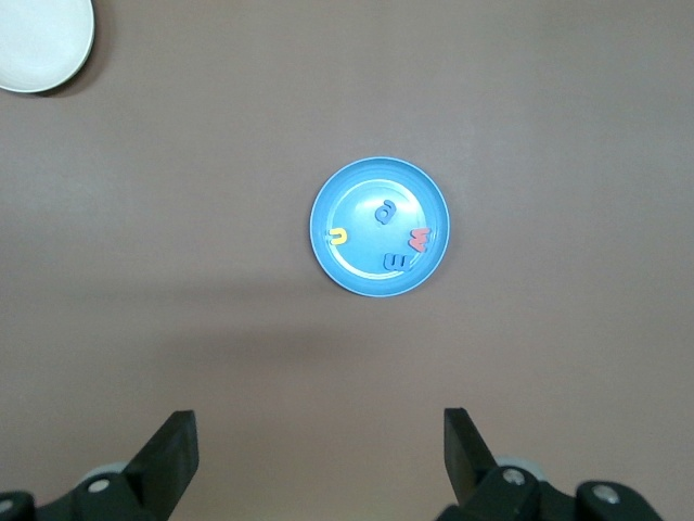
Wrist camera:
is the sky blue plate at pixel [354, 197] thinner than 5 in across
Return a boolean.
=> false
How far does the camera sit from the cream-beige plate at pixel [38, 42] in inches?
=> 23.0 in
